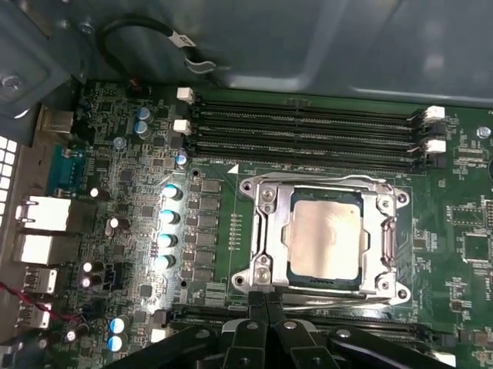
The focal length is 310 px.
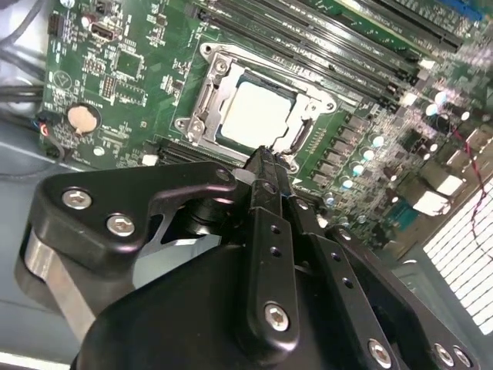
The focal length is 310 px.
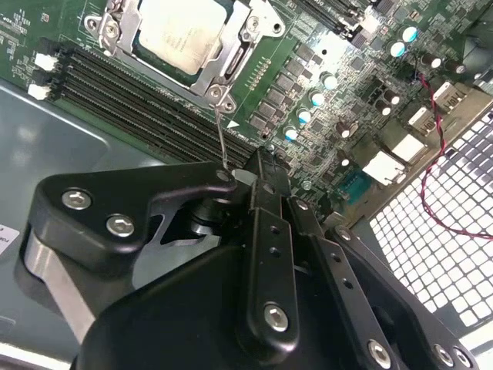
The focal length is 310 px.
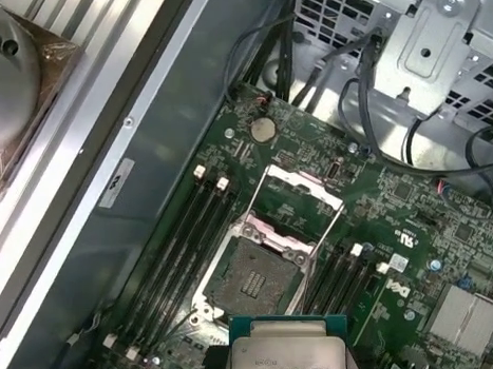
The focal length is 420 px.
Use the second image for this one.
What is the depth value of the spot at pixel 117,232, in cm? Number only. 6.7
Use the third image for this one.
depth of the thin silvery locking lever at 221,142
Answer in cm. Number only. 21.2
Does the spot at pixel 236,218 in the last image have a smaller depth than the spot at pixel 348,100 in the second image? no
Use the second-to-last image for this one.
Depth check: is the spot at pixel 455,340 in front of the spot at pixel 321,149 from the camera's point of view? yes
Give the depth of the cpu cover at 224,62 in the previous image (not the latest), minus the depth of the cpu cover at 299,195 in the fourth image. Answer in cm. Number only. -15.4
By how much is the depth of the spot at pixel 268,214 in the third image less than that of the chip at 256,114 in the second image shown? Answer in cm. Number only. 11.6
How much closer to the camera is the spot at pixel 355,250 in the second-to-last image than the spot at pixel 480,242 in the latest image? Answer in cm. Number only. 21.5
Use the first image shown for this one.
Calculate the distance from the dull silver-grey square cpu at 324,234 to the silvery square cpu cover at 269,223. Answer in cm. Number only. 3.1
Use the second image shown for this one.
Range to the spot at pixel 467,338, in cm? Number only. 18.8
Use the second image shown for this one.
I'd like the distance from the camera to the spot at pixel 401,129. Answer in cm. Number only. 23.0
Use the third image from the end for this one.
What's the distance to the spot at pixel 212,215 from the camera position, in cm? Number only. 10.8
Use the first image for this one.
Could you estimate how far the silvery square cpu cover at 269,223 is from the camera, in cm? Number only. 17.7
